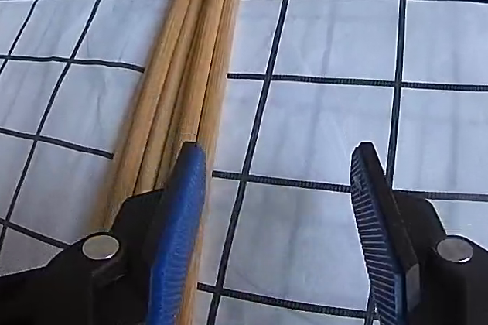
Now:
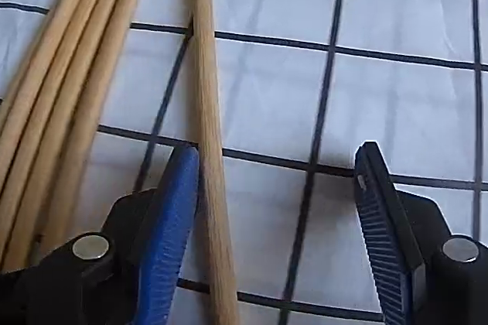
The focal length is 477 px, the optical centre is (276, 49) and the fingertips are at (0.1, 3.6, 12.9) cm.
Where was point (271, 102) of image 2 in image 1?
[347, 136]
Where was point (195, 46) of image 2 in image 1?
[273, 89]
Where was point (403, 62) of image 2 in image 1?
[461, 91]
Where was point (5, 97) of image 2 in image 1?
[110, 148]
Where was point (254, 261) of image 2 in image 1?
[339, 279]
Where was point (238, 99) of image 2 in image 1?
[317, 136]
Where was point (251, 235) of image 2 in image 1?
[335, 256]
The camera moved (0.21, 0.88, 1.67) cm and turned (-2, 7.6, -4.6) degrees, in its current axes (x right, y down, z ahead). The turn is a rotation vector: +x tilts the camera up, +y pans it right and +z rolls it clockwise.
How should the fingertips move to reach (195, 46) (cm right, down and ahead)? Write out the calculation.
Match in image 1: (273, 89)
Lens distortion: small
Without the rotation = (273, 89) rotated by (2, -7.6, 4.6) degrees = (207, 70)
Disparity in y = 70 - 46 = 24 px
Pixels from centre = 70 - 49 = 21 px
Depth = (focal length * move down - pixels from centre * move ahead) / disparity = (477 * 0.88 - 21 * 1.67) / 24 = (419.76 - 35.07) / 24 = 384.69 / 24 = 16.0 cm
Right of the camera = (x - centre x) * depth / focal length = (195 - 276) * 16.0 / 477 = -2.7 cm
Down from the camera = (y - centre y) * depth / focal length = (46 - 49) * 16.0 / 477 = -0.1 cm
From the fingertips = (right, down, depth) - fingertips = (-2.7, -0.1, 16.0) - (0.1, 3.6, 12.9) = (-2.8, -3.7, 3.1) cm
Would the fingertips close on that exact spot? no
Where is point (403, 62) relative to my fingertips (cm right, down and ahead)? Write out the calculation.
Match in image 1: (461, 91)
Lens distortion: too large to triangulate
Estimated depth: about 14.3 cm
Right of the camera = (x - centre x) * depth / focal length = (403 - 276) * 14.3 / 477 = 3.8 cm
Down from the camera = (y - centre y) * depth / focal length = (62 - 49) * 14.3 / 477 = 0.4 cm
From the fingertips = (right, down, depth) - fingertips = (3.8, 0.4, 14.3) - (0.1, 3.6, 12.9) = (3.7, -3.2, 1.4) cm
Would the fingertips close on that exact spot? no
